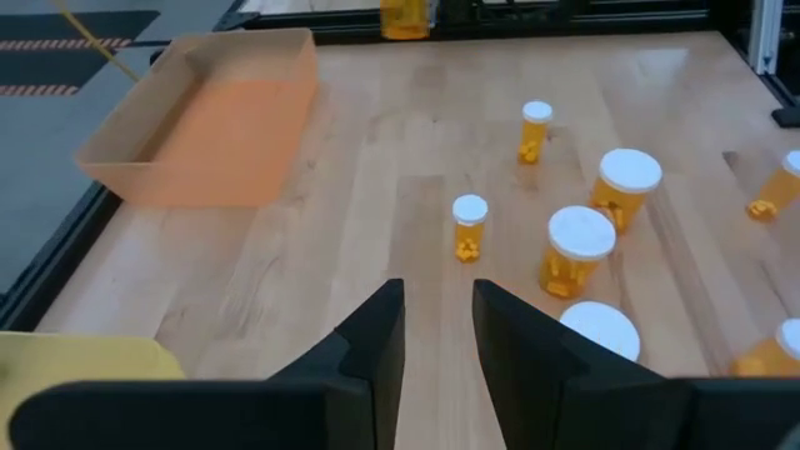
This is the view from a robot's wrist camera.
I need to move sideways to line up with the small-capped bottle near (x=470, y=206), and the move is four centimetres to the right.
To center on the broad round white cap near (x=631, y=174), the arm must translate right.
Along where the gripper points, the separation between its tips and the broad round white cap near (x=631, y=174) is twenty-one centimetres.
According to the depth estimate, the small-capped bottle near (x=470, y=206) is thirty-one centimetres from the camera.
